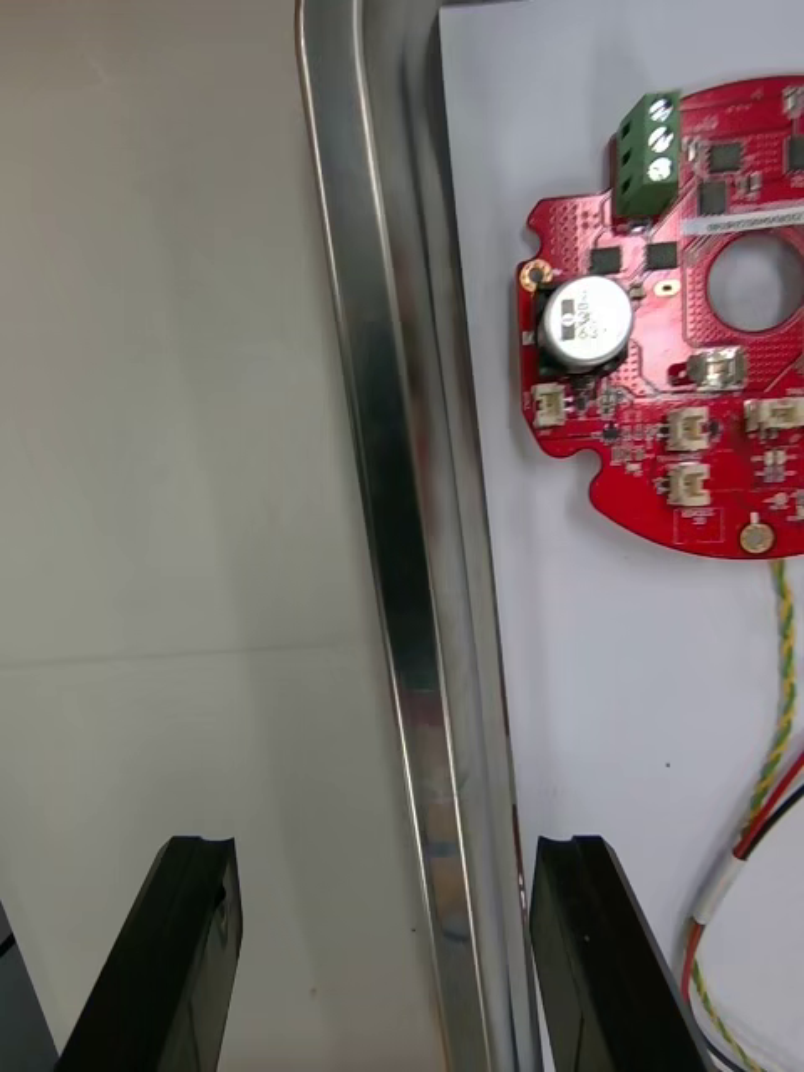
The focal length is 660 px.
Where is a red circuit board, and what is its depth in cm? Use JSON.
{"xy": [662, 379], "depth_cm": 13.0}
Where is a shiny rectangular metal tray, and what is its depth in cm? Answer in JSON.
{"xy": [394, 503], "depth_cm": 12.6}
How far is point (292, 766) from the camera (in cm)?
18.6
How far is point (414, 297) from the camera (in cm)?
12.2
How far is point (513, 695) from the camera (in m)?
0.167
